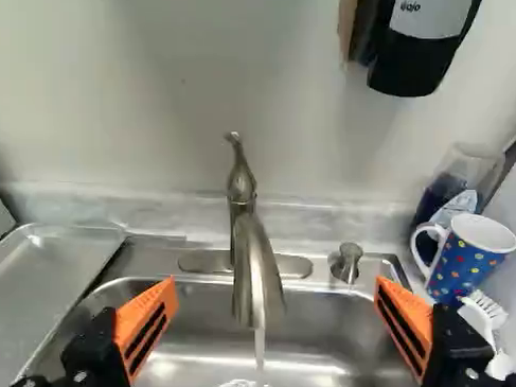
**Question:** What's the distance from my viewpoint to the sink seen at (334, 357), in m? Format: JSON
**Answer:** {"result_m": 0.529}

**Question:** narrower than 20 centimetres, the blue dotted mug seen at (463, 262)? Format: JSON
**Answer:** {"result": true}

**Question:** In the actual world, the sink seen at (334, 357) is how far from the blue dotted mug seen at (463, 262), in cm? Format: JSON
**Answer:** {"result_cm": 31.1}

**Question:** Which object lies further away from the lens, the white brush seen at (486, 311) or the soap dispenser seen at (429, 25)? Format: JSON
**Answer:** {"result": "white brush"}

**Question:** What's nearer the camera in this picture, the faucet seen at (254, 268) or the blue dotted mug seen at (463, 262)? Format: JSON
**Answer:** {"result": "faucet"}

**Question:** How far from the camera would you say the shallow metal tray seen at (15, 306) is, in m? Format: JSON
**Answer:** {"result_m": 0.407}

